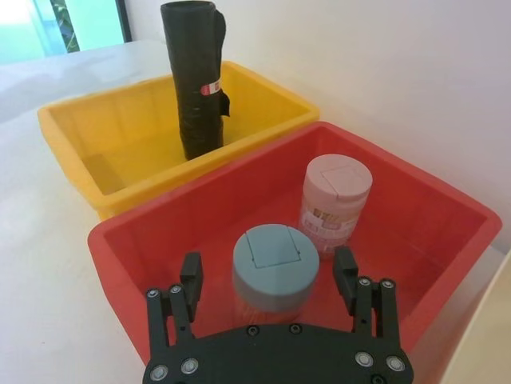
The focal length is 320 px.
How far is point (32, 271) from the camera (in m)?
0.27
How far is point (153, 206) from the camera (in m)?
0.23
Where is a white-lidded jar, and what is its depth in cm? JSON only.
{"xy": [338, 183], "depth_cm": 22.8}
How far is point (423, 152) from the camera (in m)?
0.32
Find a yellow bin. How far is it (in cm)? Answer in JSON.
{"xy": [114, 142], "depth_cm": 38.3}
